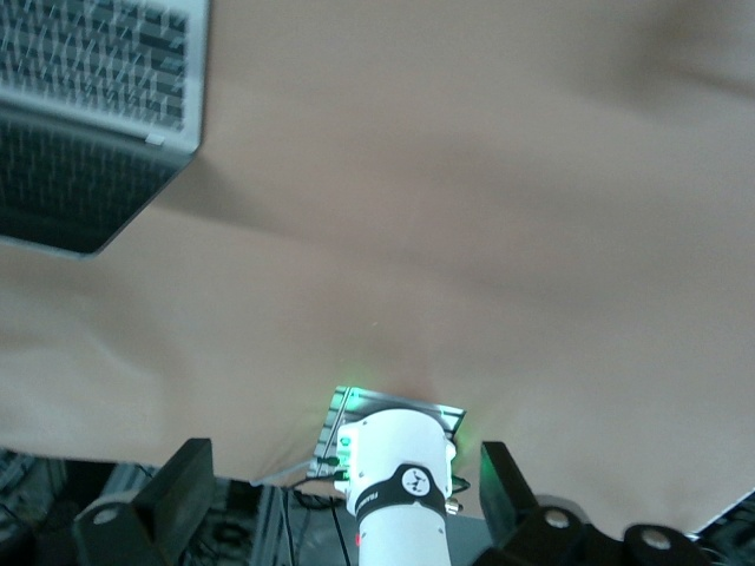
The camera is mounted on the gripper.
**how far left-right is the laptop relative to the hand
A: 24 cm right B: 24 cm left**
B

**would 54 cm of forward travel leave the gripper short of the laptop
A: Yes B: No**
B

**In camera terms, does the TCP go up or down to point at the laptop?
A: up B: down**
A

